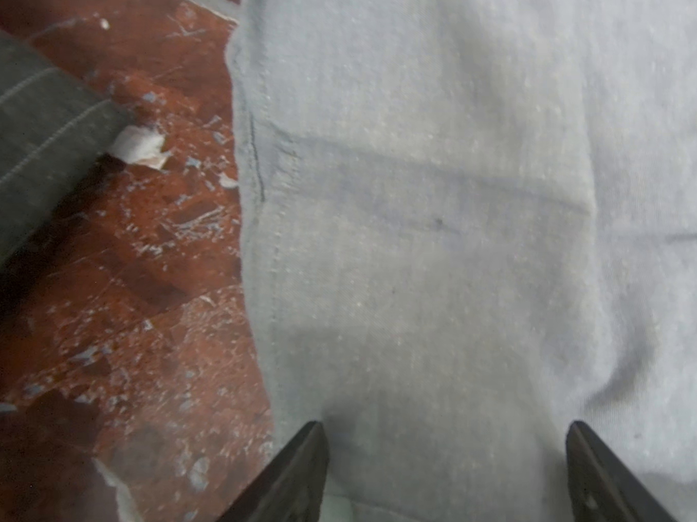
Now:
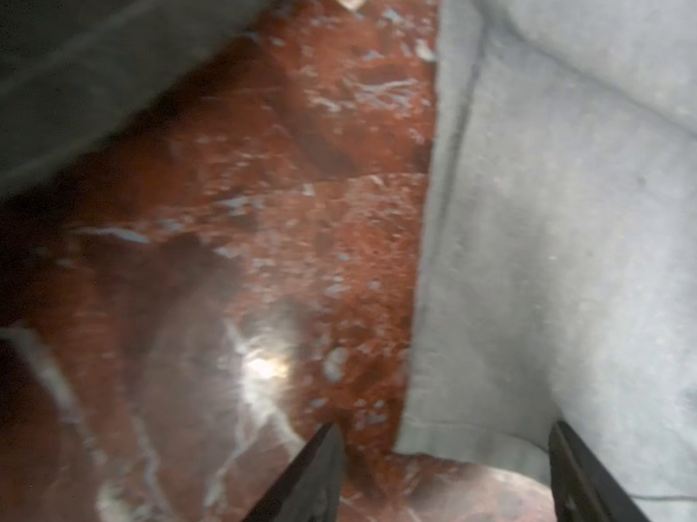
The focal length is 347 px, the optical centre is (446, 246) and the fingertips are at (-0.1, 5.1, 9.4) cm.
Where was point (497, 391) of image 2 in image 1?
[354, 462]
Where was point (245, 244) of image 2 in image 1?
[101, 387]
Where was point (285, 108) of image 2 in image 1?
[117, 263]
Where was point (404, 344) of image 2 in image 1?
[261, 439]
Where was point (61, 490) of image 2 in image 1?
out of view
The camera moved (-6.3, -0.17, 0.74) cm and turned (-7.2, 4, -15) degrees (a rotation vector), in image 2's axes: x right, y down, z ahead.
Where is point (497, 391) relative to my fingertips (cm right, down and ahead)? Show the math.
In image 1: (354, 462)
Lens distortion: small
Without the rotation = (354, 462) rotated by (7.2, -4, 15) degrees = (289, 378)
Parallax in x = 289 - 497 = -208 px
Pixels from centre = 289 - 446 = -157 px
Depth = (focal length * move right - pixels from centre * move ahead) / parallax = (347 * (-6.3) - (-157) * 0.74) / (-208) = (-2186.1 - (-116.18)) / (-208) = -2069.92 / (-208) = 10.0 cm
Right of the camera: about 1.5 cm
Down from the camera: about 3.9 cm
Offset = (right, down, depth) - fingertips = (1.5, 3.9, 10.0) - (-0.1, 5.1, 9.4) = (1.6, -1.2, 0.6) cm
Is that point where the fingertips would close? maybe
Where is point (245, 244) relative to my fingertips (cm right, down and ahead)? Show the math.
In image 1: (101, 387)
Lens distortion: small
Without the rotation = (101, 387) rotated by (7.2, -4, 15) degrees = (39, 248)
Parallax in x = 39 - 245 = -206 px
Pixels from centre = 39 - 446 = -407 px
Depth = (focal length * move right - pixels from centre * move ahead) / parallax = (347 * (-6.3) - (-407) * 0.74) / (-206) = (-2186.1 - (-301.18)) / (-206) = -1884.92 / (-206) = 9.2 cm
Right of the camera = (x - centre x) * depth / focal length = (245 - 446) * 9.2 / 347 = -5.3 cm
Down from the camera = (y - centre y) * depth / focal length = (244 - 246) * 9.2 / 347 = -0.1 cm
Offset = (right, down, depth) - fingertips = (-5.3, -0.1, 9.2) - (-0.1, 5.1, 9.4) = (-5.2, -5.2, -0.2) cm
Is that point where the fingertips would close? no
